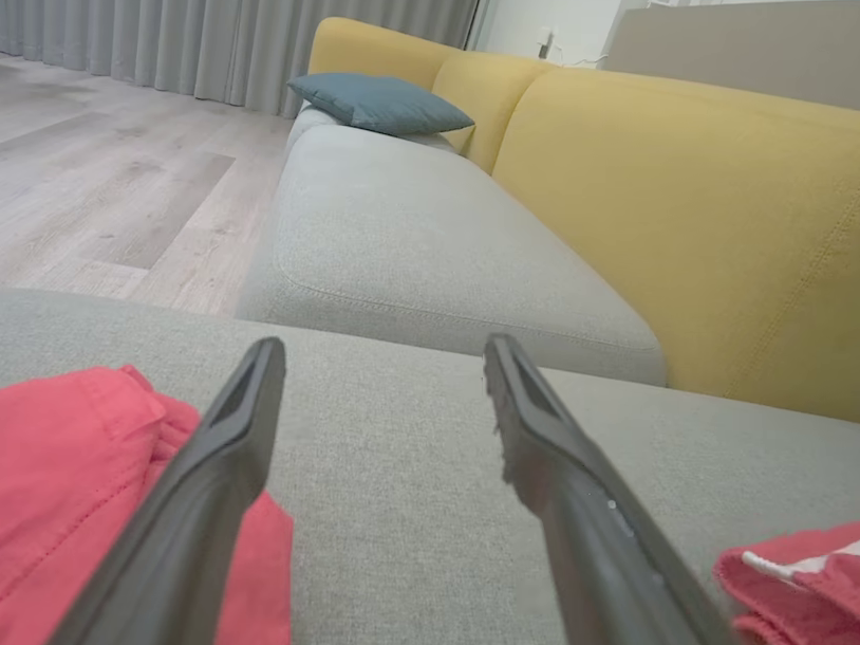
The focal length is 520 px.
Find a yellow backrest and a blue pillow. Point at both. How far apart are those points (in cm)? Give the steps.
Yellow backrest: pixel (797, 227), depth ≈ 58.9 cm
Blue pillow: pixel (378, 103), depth ≈ 160.4 cm
Offset across the image ≈ 73.2 cm
Depth offset = 160.4 − 58.9 = 101.5 cm
Distance = √(offset across the image² + depth offset²) = √(73.2² + 101.5²) = 125.1 cm
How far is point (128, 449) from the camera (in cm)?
18.4
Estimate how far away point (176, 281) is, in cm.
118.4
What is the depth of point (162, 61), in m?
3.29
